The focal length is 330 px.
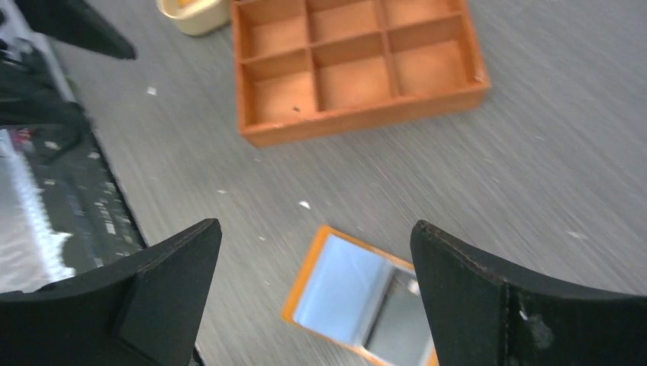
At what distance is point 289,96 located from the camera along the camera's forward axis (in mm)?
407

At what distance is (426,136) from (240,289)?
26.9cm

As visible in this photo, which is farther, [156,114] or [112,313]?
[156,114]

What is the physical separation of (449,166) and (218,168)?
0.886 ft

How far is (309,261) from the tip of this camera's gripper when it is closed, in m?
0.202

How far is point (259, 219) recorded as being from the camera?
38.4cm

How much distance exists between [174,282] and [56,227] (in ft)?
1.488

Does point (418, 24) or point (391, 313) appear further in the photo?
point (418, 24)

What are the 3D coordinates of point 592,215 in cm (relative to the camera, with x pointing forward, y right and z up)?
(31.3, 26.2, -2.7)

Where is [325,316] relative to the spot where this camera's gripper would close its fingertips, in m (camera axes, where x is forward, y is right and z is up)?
(0.176, 0.009, -0.110)

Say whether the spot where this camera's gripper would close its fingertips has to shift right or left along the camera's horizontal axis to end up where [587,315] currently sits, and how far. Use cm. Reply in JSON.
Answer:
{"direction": "right", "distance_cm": 4.6}

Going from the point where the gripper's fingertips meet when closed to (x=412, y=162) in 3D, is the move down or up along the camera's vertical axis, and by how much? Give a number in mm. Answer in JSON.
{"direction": "up", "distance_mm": 45}

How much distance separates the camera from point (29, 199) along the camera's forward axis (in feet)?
1.501

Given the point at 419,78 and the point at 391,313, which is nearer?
the point at 391,313

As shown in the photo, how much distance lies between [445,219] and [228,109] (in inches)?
11.60

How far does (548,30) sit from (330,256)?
1.128ft

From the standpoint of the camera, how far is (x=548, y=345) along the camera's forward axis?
2.41 inches

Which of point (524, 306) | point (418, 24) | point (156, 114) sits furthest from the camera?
point (156, 114)

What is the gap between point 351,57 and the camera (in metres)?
0.395

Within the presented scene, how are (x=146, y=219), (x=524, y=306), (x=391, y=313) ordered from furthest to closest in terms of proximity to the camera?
(x=146, y=219) > (x=391, y=313) > (x=524, y=306)

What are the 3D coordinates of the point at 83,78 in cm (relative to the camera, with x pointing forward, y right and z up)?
(49.2, -35.6, 16.3)

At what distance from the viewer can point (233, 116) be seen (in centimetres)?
42.2

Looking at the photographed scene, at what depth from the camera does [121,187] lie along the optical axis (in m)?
0.434

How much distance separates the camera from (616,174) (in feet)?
1.036

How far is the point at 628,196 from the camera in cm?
31.0

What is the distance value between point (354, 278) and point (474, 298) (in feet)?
0.826

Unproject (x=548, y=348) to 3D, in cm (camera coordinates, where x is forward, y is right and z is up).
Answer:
(6.1, 4.3, -3.0)
